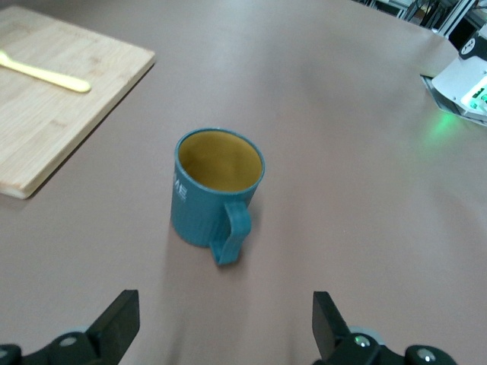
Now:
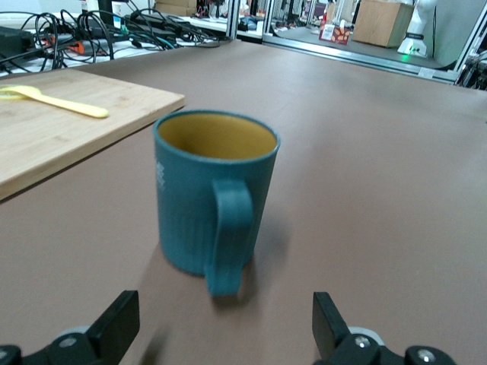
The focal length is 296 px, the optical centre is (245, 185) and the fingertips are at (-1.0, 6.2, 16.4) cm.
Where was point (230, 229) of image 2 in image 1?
[238, 235]
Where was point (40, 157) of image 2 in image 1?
[51, 148]
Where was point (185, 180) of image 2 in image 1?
[203, 200]
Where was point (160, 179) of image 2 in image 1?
[182, 195]
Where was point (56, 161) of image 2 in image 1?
[65, 150]
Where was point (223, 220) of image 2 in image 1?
[234, 232]
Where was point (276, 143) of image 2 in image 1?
[261, 165]
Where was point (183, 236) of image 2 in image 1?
[196, 228]
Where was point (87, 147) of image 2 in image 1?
[84, 131]
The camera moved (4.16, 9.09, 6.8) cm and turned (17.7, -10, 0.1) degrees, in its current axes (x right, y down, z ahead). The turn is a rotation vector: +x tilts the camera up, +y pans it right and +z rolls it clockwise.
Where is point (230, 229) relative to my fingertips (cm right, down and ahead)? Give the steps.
Match in image 1: (238, 235)
Lens distortion: small
Without the rotation = (238, 235) rotated by (-17.7, 10, -0.1) degrees = (293, 339)
Parallax in y = 339 - 229 = 110 px
Pixels from centre = 339 - 185 = 154 px
Depth = (focal length × move down - pixels from centre × move ahead) / parallax = (296 × 9.09 - 154 × 6.8) / 110 = (2690.64 - 1047.2) / 110 = 1643.44 / 110 = 14.9 cm
Right of the camera = (x - centre x) × depth / focal length = (230 - 245) × 14.9 / 296 = -0.8 cm
Down from the camera = (y - centre y) × depth / focal length = (229 - 185) × 14.9 / 296 = 2.2 cm
Offset = (right, down, depth) - fingertips = (-0.8, 2.2, 14.9) - (-1.0, 6.2, 16.4) = (0.2, -4.0, -1.5) cm
Between the fingers? no
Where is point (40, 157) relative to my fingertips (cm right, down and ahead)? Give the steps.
Match in image 1: (51, 148)
Lens distortion: small
Without the rotation = (51, 148) rotated by (-17.7, 10, -0.1) degrees = (117, 240)
Parallax in y = 240 - 157 = 83 px
Pixels from centre = 240 - 185 = 55 px
Depth = (focal length × move down - pixels from centre × move ahead) / parallax = (296 × 9.09 - 55 × 6.8) / 83 = (2690.64 - 374) / 83 = 2316.64 / 83 = 27.9 cm
Right of the camera ≈ -19.6 cm
Down from the camera ≈ -2.7 cm
Offset = (right, down, depth) - fingertips = (-19.6, -2.7, 27.9) - (-1.0, 6.2, 16.4) = (-18.6, -8.9, 11.5) cm
Between the fingers? no
